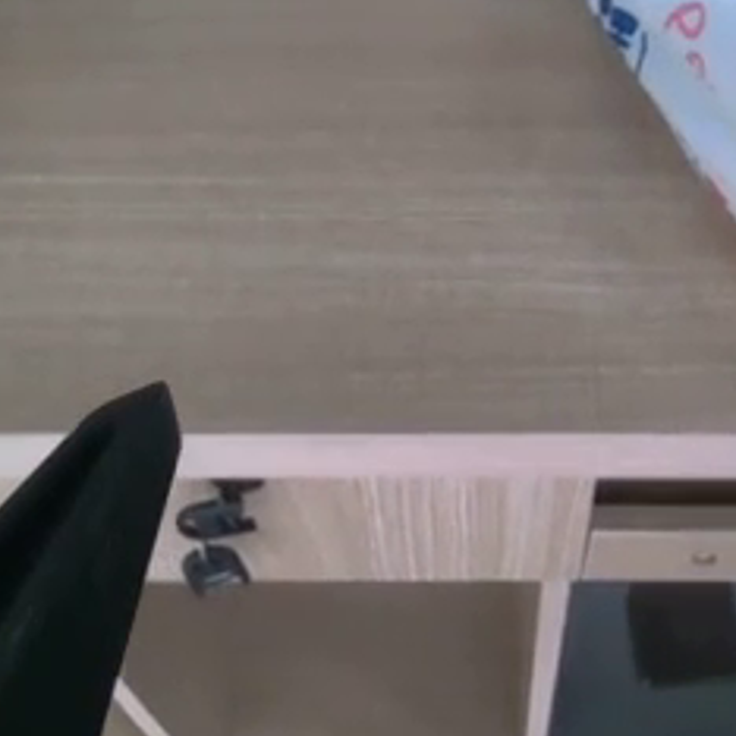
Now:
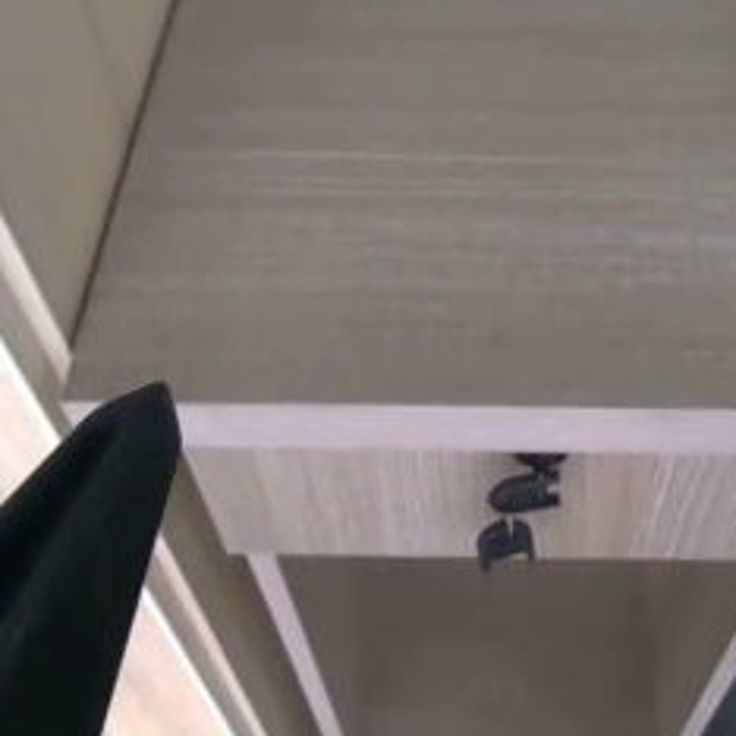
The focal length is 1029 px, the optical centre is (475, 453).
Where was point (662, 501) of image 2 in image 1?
[381, 524]
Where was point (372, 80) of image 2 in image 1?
[92, 103]
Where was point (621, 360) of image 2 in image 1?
[281, 380]
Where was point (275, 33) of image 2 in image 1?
[5, 58]
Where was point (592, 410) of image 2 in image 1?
[243, 432]
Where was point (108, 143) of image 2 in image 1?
out of view
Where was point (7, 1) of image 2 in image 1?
out of view
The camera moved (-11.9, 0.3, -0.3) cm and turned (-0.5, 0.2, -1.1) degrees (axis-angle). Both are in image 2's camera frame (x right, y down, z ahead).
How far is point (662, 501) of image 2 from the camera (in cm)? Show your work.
In image 1: (381, 524)
Lens distortion: small
With the camera's turn undone = (381, 524) rotated by (0.5, -0.2, 1.1) degrees = (376, 513)
Disparity in x = 376 - 662 = -286 px
Pixels from centre = 376 - 475 = -99 px
Depth = (focal length · move right - pixels from centre · move ahead) / disparity = (1029 · (-11.9) - (-99) · (-0.3)) / (-286) = (-12245.1 - 29.7) / (-286) = -12274.8 / (-286) = 42.9 cm
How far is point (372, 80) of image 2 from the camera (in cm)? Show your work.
In image 1: (92, 103)
Lens distortion: small
With the camera's turn undone = (92, 103) rotated by (0.5, -0.2, 1.1) degrees = (94, 85)
Disparity in x = 94 - 372 = -278 px
Pixels from centre = 94 - 475 = -381 px
Depth = (focal length · move right - pixels from centre · move ahead) / disparity = (1029 · (-11.9) - (-381) · (-0.3)) / (-278) = (-12245.1 - 114.3) / (-278) = -12359.4 / (-278) = 44.5 cm
